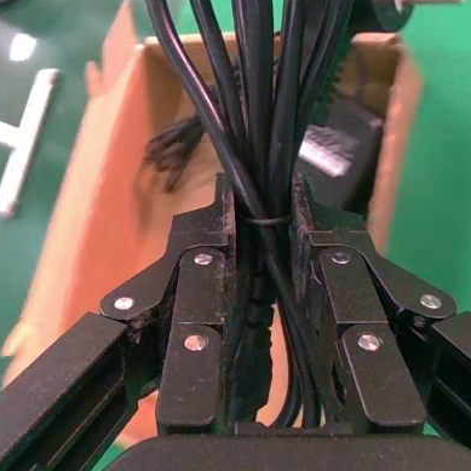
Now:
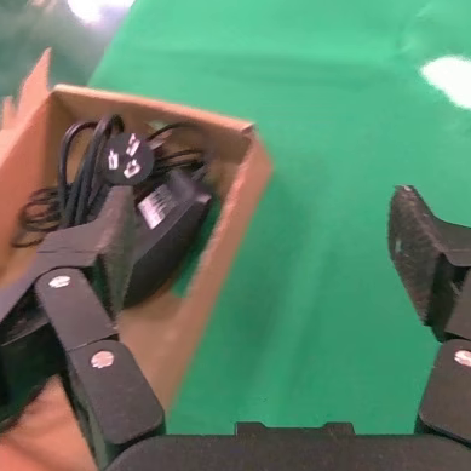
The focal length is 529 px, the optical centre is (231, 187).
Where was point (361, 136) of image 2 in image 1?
out of view
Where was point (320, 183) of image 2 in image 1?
out of view
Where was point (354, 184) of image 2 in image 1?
out of view
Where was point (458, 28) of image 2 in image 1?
out of view
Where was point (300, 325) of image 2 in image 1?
out of view
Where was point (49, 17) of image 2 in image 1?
out of view
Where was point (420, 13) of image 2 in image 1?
out of view
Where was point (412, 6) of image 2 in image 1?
out of view
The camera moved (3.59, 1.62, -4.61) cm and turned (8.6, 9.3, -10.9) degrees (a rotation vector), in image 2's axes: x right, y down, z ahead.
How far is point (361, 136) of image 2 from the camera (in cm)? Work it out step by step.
Same point in image 1: out of view, so can't triangulate
Depth by eye ≈ 35.6 cm
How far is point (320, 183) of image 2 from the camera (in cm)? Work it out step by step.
Same point in image 1: out of view, so can't triangulate
Depth by eye ≈ 35.0 cm
